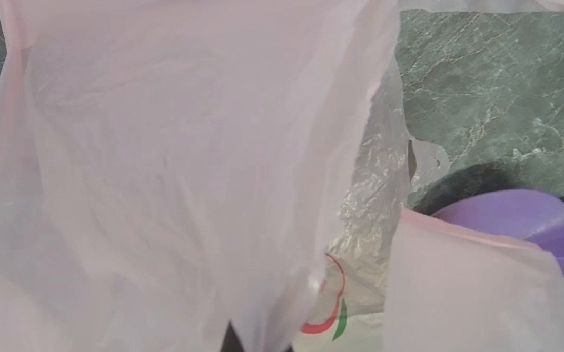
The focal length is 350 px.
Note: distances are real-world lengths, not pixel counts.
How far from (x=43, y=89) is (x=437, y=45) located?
0.31 metres

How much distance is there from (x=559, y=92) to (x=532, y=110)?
0.070 ft

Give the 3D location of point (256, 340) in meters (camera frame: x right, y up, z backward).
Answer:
(-0.007, -0.035, -0.087)

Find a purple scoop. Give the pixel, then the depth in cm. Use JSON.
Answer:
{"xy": [503, 212], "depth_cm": 25.1}

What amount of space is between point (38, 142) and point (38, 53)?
7.0cm

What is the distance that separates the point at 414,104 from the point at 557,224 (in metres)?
0.11

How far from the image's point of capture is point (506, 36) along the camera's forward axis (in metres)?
0.26

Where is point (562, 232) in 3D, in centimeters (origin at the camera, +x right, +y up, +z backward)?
(17.3, -3.0, -24.9)

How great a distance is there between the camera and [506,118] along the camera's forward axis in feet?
0.89

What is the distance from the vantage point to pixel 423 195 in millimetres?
279

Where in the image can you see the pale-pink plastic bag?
(175, 87)

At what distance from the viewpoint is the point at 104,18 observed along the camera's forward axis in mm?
260

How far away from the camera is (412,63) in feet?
0.88

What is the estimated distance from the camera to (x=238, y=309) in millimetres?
91

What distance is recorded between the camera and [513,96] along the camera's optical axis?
269 mm

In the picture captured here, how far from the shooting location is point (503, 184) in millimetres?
276
